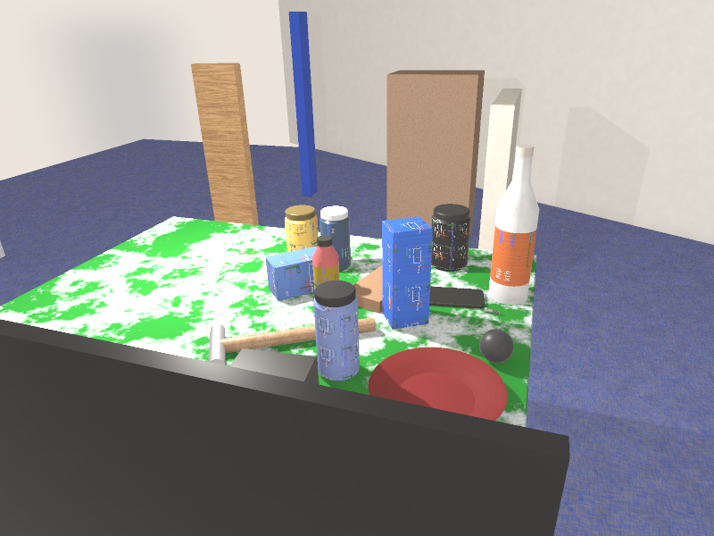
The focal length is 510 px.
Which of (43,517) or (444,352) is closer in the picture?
(43,517)

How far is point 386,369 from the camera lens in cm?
79.0

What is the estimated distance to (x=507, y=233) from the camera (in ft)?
3.08

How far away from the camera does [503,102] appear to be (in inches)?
78.12

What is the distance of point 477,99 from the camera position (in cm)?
272.5

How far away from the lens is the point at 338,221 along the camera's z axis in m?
1.10

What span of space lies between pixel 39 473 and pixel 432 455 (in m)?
0.45

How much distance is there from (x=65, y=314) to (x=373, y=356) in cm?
62.8

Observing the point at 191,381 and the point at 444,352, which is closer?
the point at 191,381

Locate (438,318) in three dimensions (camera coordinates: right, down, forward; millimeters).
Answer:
(154, 95, 956)

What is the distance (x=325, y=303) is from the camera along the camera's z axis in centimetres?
73.3

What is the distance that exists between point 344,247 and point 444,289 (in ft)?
0.79

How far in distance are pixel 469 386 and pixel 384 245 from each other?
0.940 ft

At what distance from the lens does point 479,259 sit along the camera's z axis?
1189 millimetres

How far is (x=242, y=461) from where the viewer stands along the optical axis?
425 millimetres

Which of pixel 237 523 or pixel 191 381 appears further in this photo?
pixel 237 523

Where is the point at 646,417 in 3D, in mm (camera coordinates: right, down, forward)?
(994, 513, 1740)

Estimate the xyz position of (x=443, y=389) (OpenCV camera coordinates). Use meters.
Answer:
(0.130, 0.182, 0.765)

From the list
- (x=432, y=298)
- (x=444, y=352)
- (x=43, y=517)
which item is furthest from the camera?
(x=432, y=298)

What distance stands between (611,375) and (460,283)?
121.5 cm

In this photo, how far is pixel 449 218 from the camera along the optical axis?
1.08 meters

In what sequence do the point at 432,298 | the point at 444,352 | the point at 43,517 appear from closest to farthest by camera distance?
1. the point at 43,517
2. the point at 444,352
3. the point at 432,298

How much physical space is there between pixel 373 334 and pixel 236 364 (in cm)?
26.8
